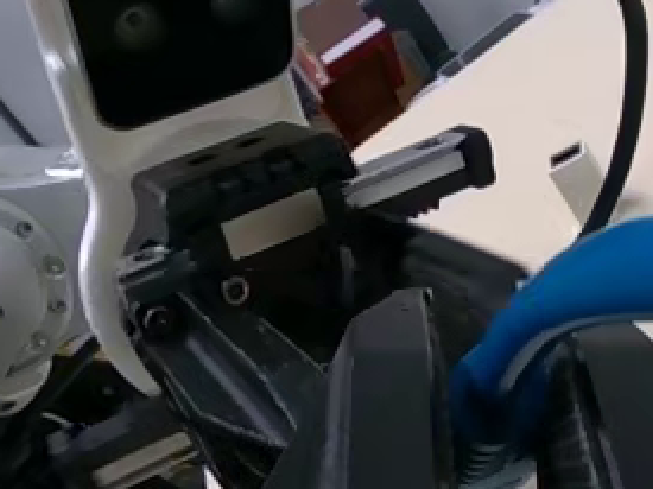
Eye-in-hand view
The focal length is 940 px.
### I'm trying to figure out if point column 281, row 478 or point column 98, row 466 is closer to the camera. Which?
Point column 281, row 478

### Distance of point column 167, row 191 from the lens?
16.1 cm

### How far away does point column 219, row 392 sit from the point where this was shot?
13.5 cm

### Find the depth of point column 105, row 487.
22.0 cm

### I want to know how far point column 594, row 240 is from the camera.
6.2 cm

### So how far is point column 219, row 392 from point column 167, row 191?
4.2 cm

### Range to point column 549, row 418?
7.8 cm

